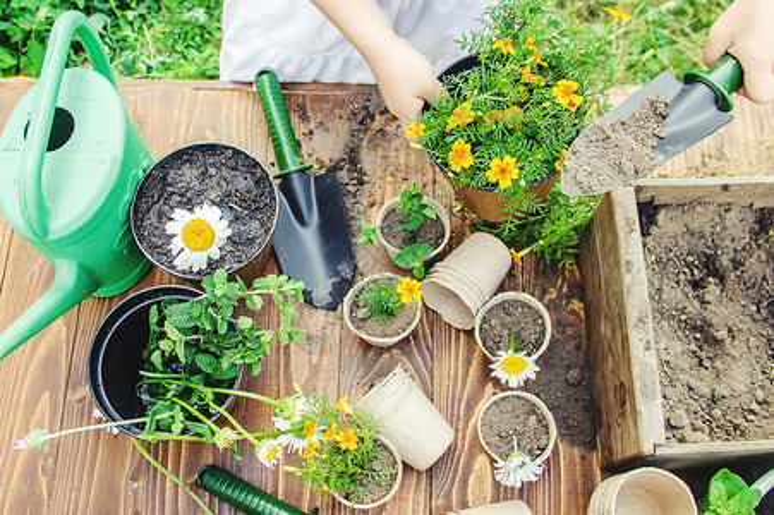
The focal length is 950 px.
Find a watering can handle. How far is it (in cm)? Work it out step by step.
Position in the image: (48, 107)
Edges: (24, 222), (79, 12)
Apparent span = √((79 - 24)² + (222 - 12)²) = 217 px
Physical span ≈ 20.0 cm
Depth = focal length × physical span / apparent span = 950 × 20.0 / 217 = 87.6 cm
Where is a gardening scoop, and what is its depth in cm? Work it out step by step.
Position in the image: (306, 212)
Edges: (265, 69), (333, 308)
Apparent span = √((333 - 265)² + (308 - 69)²) = 248 px
Physical span ≈ 28.4 cm
Depth = focal length × physical span / apparent span = 950 × 28.4 / 248 = 108.8 cm
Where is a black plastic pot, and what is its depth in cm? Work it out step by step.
Position in the image: (129, 356)
Edges: (110, 421), (150, 289)
Apparent span = √((150 - 110)² + (421 - 289)²) = 138 px
Physical span ≈ 14.3 cm
Depth = focal length × physical span / apparent span = 950 × 14.3 / 138 = 98.4 cm
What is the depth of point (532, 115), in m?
0.94
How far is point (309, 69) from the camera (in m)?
1.17
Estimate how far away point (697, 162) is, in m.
1.12
